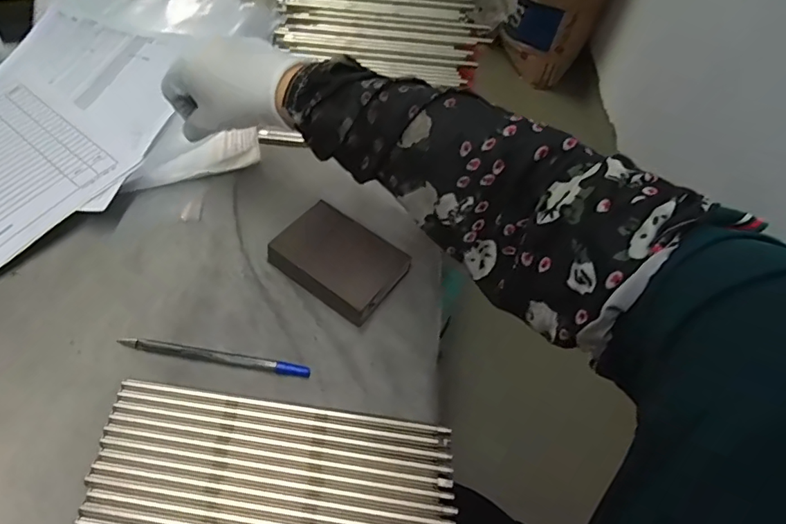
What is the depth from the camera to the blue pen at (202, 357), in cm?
37.2
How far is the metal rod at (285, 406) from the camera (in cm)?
35.1
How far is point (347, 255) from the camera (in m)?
0.403
